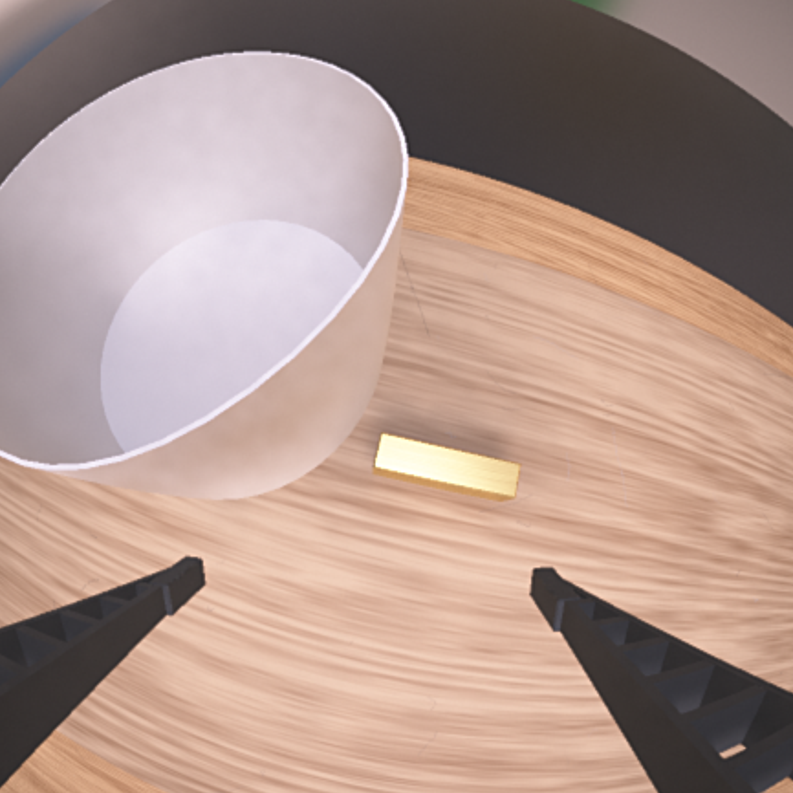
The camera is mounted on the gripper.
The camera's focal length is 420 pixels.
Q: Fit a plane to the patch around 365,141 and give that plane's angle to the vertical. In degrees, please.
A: 0
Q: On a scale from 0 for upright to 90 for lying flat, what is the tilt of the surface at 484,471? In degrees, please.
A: 90
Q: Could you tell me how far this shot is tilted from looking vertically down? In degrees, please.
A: 18
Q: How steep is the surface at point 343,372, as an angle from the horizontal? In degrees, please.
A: 89
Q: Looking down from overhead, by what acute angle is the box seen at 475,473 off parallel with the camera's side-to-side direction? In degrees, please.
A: 13
